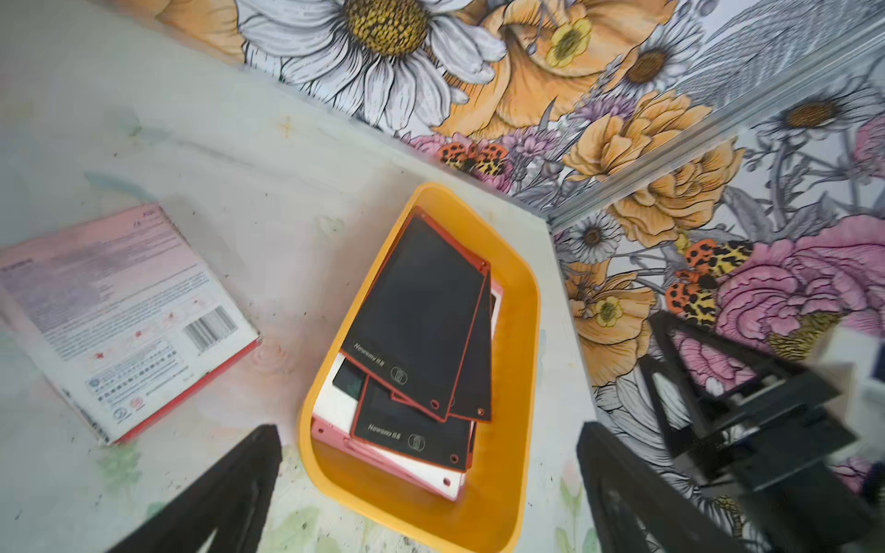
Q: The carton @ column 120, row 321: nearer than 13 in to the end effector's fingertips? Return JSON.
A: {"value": true}
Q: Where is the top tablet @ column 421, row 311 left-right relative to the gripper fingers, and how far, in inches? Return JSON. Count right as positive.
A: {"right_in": -0.6}
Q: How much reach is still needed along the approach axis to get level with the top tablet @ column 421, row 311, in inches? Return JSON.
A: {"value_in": 10.3}
